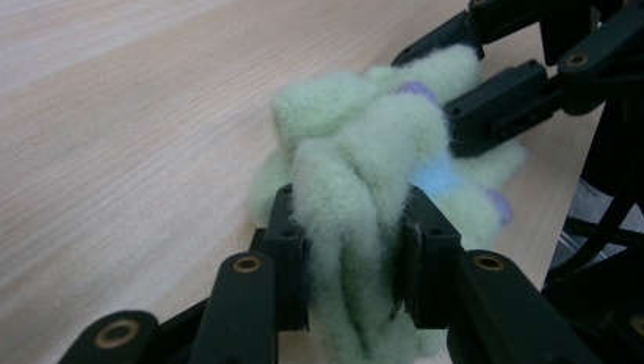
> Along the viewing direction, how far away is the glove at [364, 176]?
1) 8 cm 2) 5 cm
1
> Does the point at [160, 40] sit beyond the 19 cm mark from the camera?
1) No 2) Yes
1
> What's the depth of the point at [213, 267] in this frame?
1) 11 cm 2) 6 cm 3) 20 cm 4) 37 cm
1
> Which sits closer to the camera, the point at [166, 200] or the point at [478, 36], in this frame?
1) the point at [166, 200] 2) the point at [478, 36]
1
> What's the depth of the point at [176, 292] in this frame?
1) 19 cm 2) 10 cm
2
